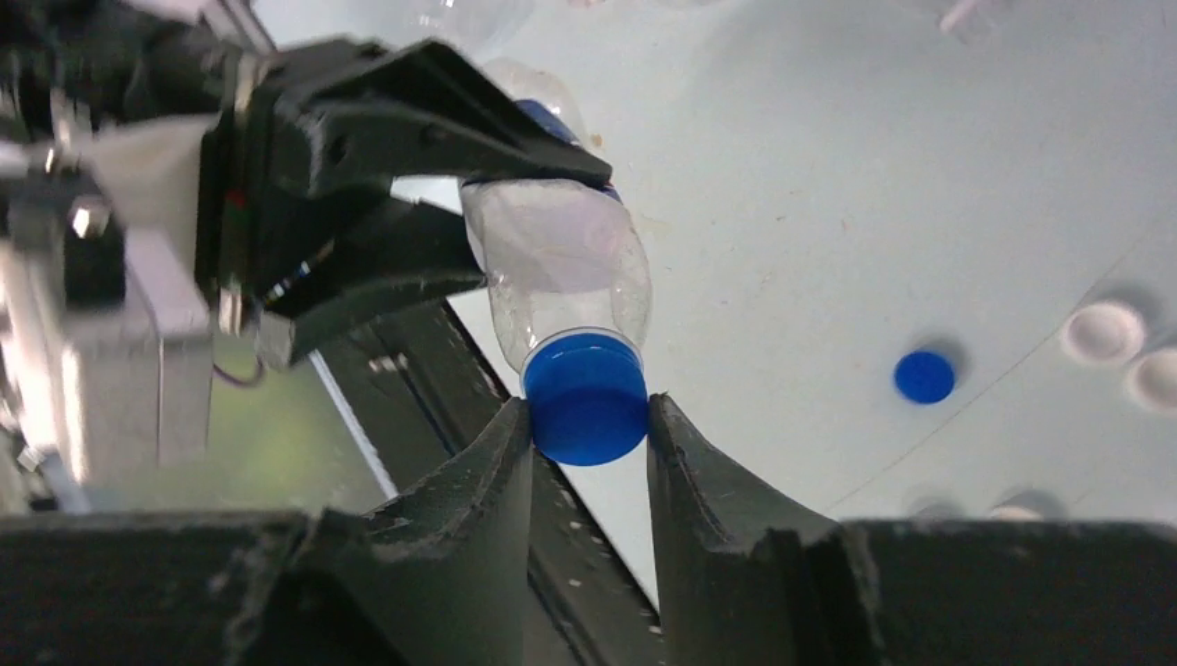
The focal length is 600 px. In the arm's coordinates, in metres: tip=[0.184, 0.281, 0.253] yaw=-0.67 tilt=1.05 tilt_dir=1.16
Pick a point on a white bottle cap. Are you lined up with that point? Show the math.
White bottle cap: at (1101, 336)
Spot straight below the gripper: (590, 405)
Offset right in the image ≈ 0.175 m
Offset up in the image ≈ 0.032 m
Image right, in the arm's axes = (cos(yaw), sin(yaw)) = (cos(-0.67), sin(-0.67)) = (0.784, -0.621)
Image up, in the arm's axes = (-sin(yaw), cos(yaw)) = (0.621, 0.784)
Move = offset right · image right + offset up · image up = 0.175 · (0.784, -0.621) + 0.032 · (0.621, 0.784) = (0.157, -0.084) m
Target = tip + move = (0.184, 0.281) + (0.157, -0.084) = (0.341, 0.197) m
Length of the move = √(0.157² + (-0.084)²) = 0.178 m
Lined up (within 0.02 m)? 0.178 ≥ 0.02, so no
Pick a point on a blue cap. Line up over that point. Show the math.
Blue cap: at (586, 394)
Spot straight below the gripper: (590, 405)
Offset right in the image ≈ 0.007 m
Offset up in the image ≈ 0.003 m
Image right, in the arm's axes = (cos(yaw), sin(yaw)) = (cos(-0.67), sin(-0.67)) = (0.784, -0.621)
Image up, in the arm's axes = (-sin(yaw), cos(yaw)) = (0.621, 0.784)
Move = offset right · image right + offset up · image up = 0.007 · (0.784, -0.621) + 0.003 · (0.621, 0.784) = (0.007, -0.002) m
Target = tip + move = (0.184, 0.281) + (0.007, -0.002) = (0.191, 0.279) m
Length of the move = √(0.007² + (-0.002)²) = 0.007 m
Lined up to begin with (within 0.02 m)? 0.007 < 0.02, so yes
